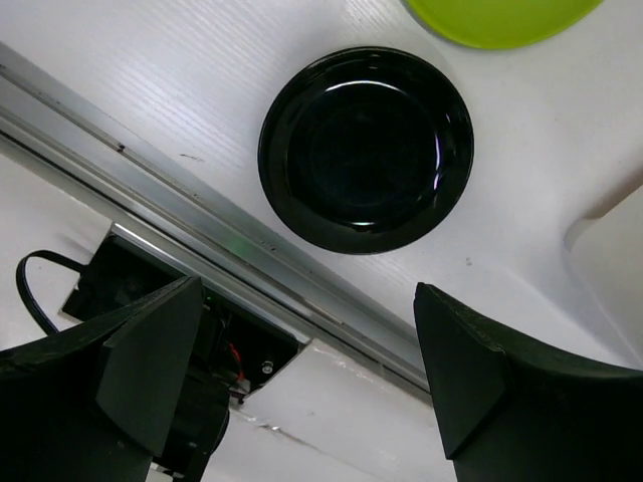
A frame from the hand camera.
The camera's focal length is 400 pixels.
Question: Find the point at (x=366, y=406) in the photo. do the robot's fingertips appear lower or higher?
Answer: Higher.

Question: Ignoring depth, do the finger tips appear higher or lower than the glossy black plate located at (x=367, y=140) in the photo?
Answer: Lower.

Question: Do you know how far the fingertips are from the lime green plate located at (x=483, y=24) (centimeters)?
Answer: 20.7 centimetres.

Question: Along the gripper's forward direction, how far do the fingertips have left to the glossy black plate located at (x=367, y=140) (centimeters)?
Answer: 15.4 centimetres.

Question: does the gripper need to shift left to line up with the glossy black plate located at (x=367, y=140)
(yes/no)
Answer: No.

